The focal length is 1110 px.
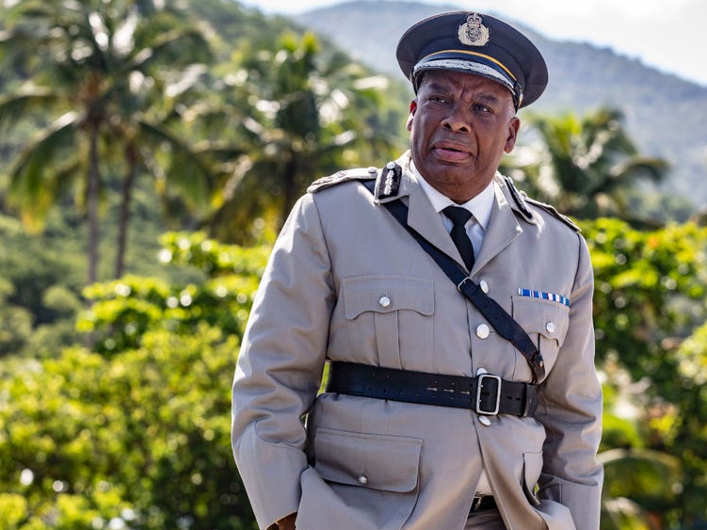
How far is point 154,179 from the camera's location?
84.4 ft

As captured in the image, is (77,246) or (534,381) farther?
(77,246)

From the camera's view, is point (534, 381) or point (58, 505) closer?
point (534, 381)

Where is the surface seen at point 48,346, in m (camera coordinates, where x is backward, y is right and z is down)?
(-35.53, -9.74, 2.62)

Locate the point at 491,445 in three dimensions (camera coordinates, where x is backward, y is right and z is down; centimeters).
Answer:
(-269, 33, 44)

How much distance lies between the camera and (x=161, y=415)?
8.97 metres

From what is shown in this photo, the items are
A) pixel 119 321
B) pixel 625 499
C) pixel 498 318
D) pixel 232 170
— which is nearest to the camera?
pixel 498 318

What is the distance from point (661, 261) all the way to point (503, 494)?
34.0ft

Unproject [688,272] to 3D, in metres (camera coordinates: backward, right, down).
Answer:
(-12.72, 3.83, 0.09)

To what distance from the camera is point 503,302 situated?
2.83 m

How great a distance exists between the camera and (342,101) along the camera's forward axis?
22.4 meters

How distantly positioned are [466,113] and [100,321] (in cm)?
926

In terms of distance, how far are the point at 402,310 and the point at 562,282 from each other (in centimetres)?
52

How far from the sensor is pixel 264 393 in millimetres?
2661

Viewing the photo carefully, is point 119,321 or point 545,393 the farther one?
point 119,321

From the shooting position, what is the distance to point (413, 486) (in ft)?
8.61

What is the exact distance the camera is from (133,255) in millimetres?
40219

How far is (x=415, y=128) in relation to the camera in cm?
288

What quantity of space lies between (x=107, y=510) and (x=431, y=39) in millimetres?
6434

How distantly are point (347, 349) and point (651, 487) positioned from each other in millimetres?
12638

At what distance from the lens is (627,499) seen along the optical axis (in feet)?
51.1

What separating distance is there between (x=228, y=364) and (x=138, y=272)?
29851 millimetres

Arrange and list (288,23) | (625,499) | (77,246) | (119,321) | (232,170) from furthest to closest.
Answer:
(288,23)
(77,246)
(232,170)
(625,499)
(119,321)
